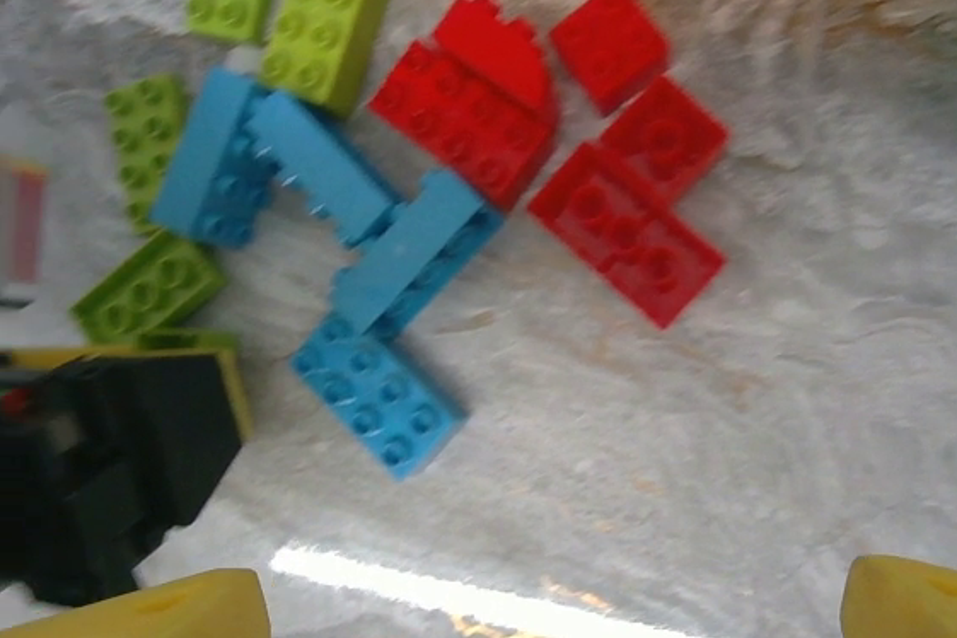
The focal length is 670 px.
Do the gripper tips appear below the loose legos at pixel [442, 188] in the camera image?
yes

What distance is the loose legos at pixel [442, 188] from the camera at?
22.7 cm

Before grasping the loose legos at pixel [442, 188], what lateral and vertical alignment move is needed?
3.6 cm to the left, 2.2 cm up

